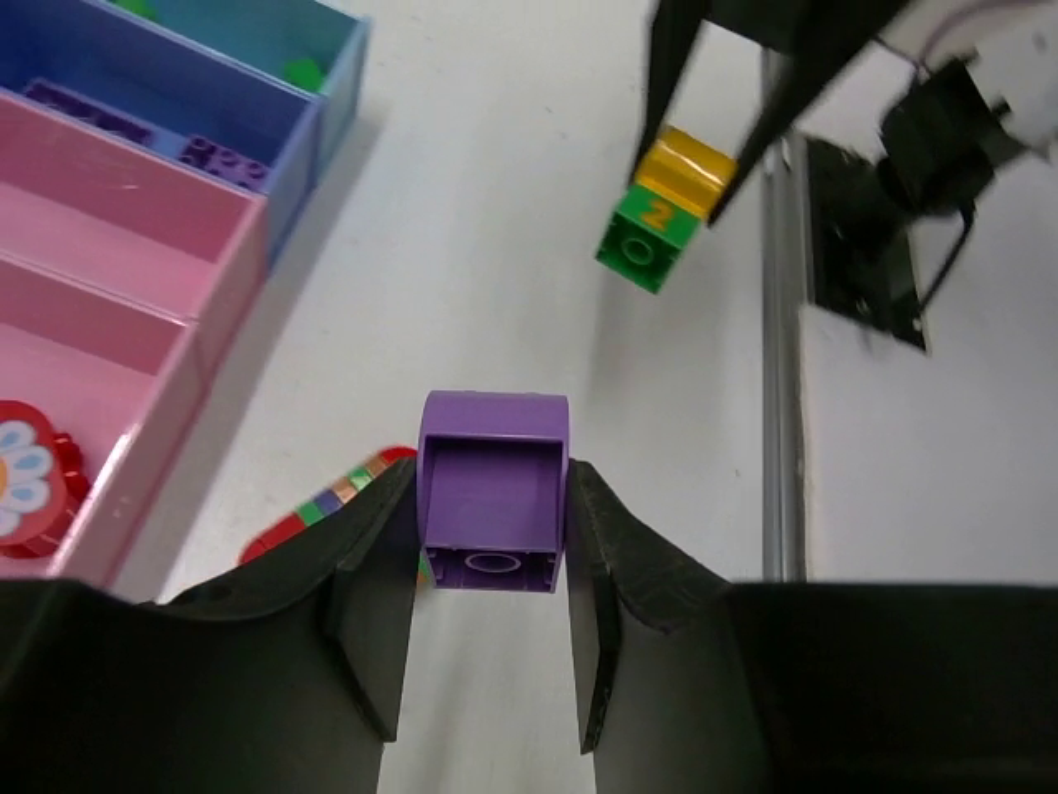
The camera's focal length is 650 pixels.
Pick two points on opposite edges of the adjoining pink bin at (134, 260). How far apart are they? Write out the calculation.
Real size ≈ 18.3 cm
Edge pixels: (133, 149), (133, 540)
Size in the image = 540 - 149 = 391 px
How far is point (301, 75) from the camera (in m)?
0.396
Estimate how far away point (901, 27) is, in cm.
69.6
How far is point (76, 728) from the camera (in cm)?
3.9
